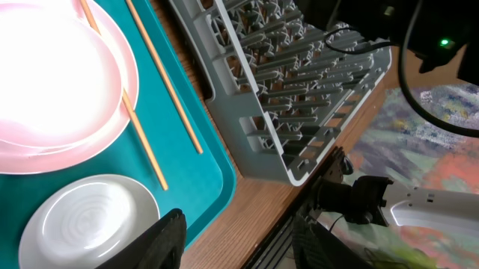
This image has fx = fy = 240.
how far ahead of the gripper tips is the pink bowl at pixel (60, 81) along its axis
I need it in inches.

6.8 inches or so.

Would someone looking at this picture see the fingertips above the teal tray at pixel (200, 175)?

Nope.

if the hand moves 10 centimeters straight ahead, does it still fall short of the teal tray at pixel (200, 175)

yep

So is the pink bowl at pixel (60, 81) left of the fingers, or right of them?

Left, that's it.

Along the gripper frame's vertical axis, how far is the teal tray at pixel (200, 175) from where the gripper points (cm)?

In the end effector's frame, the vertical correction needed to align with the teal tray at pixel (200, 175) is 14.2 centimeters down.

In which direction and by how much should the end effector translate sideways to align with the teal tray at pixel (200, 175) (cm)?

Roughly 6.0 centimeters to the left for the teal tray at pixel (200, 175).

